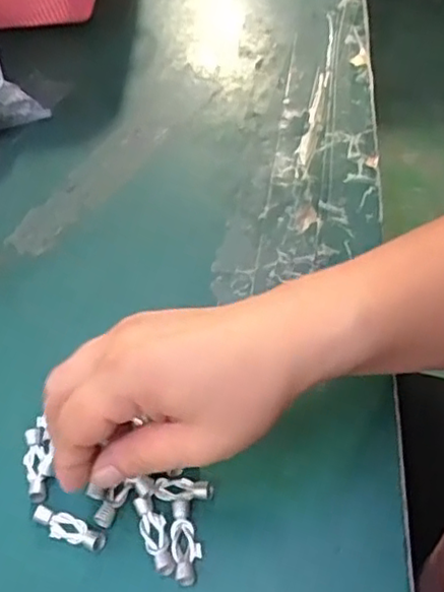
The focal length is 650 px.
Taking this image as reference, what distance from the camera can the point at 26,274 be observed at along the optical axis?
0.412 m

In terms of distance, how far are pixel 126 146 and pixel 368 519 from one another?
300 mm

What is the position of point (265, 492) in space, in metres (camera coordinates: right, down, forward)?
(0.022, 0.097, 0.319)

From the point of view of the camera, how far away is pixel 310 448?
1.077 ft

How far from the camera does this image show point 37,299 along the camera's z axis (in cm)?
40.0

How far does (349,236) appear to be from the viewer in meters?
0.404

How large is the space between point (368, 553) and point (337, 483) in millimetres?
35

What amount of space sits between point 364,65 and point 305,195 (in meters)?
0.140

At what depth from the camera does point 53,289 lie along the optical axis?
1.321ft

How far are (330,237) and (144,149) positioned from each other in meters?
0.152

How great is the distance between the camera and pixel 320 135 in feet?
1.493

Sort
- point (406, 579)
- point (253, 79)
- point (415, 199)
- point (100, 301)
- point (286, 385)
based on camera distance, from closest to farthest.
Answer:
1. point (286, 385)
2. point (406, 579)
3. point (100, 301)
4. point (253, 79)
5. point (415, 199)

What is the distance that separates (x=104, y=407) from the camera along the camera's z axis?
254 millimetres

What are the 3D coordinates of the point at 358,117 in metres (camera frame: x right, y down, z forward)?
(0.098, -0.128, 0.463)

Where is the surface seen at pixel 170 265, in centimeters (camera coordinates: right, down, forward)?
(-3.3, -1.9, 40.7)

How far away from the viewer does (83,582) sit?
30.5 centimetres

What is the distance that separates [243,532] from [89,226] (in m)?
0.220

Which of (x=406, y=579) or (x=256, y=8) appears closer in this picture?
(x=406, y=579)

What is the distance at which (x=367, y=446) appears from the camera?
1.066 ft

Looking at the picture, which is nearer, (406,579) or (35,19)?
(406,579)

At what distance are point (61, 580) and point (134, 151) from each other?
28.3cm

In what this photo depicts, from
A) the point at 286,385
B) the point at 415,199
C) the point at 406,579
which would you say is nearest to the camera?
the point at 286,385

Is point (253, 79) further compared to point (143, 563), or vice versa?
point (253, 79)
